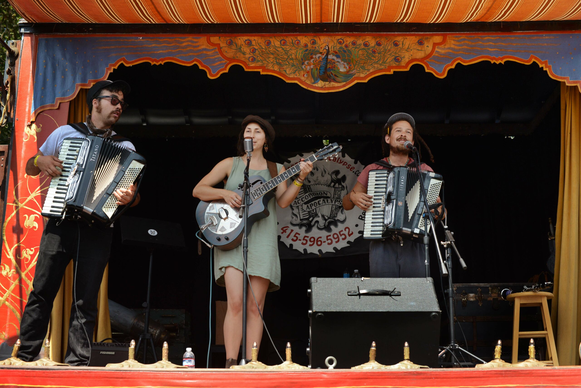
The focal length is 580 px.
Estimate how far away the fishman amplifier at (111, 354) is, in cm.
433.2
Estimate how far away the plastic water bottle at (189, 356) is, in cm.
410.9
